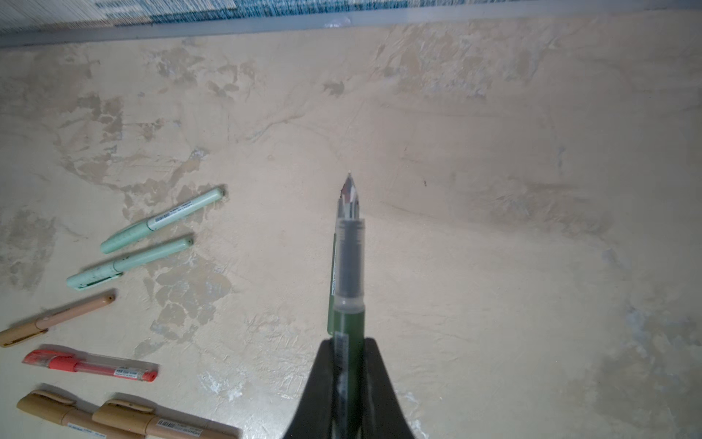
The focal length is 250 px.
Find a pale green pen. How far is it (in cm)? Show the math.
Position in the image: (110, 270)
Edge pixels: (69, 286), (192, 239)
Apparent size = sqrt((192 - 69)**2 + (286 - 239)**2) = 132 px
Actual size ~ 13.9 cm
Depth = focal length * actual size / apparent size = 250 * 13.9 / 132 = 26.3 cm
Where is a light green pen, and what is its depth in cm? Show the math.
Position in the image: (144, 227)
Edge pixels: (100, 249), (221, 189)
Apparent size = sqrt((221 - 100)**2 + (249 - 189)**2) = 135 px
Actual size ~ 14.1 cm
Depth = focal length * actual size / apparent size = 250 * 14.1 / 135 = 26.1 cm
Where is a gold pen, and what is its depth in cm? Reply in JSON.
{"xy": [59, 410], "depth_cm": 23.2}
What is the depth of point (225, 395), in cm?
22.0
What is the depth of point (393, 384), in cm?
20.0
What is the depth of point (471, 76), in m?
0.236
